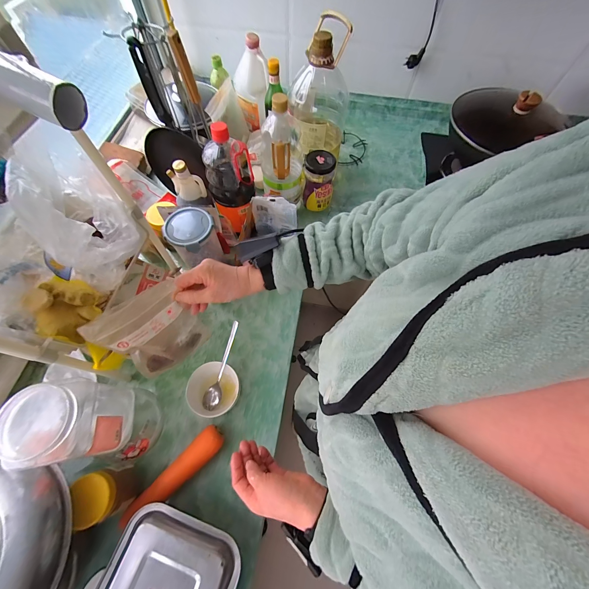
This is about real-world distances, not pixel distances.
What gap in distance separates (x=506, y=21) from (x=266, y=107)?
0.78 meters

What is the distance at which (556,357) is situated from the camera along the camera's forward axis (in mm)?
117

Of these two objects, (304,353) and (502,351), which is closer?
(502,351)

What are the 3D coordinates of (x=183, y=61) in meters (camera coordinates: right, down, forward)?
(-0.221, -0.465, 0.520)

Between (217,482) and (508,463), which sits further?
(217,482)

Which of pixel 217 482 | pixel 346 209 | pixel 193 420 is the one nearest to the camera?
pixel 217 482

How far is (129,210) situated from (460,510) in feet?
1.90

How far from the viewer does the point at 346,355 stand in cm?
24.5

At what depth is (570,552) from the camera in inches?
3.91

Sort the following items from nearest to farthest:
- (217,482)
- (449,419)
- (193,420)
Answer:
(449,419) → (217,482) → (193,420)

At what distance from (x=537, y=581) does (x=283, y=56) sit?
4.182 feet

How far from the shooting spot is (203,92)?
2.690ft

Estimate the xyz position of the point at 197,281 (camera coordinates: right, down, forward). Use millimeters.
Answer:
(-150, -20, 405)

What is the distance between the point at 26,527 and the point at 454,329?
22.52 inches

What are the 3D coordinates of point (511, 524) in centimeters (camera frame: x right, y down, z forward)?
(9.4, 9.9, 11.3)

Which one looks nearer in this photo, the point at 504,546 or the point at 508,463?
the point at 504,546

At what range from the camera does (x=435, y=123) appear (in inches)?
39.73

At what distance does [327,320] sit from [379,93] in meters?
1.04

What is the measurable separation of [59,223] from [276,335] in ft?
1.47

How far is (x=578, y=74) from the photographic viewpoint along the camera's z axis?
83.6 cm

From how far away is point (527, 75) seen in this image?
0.87 m

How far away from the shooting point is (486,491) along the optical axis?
12.5cm

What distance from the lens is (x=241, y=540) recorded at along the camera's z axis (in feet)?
1.57
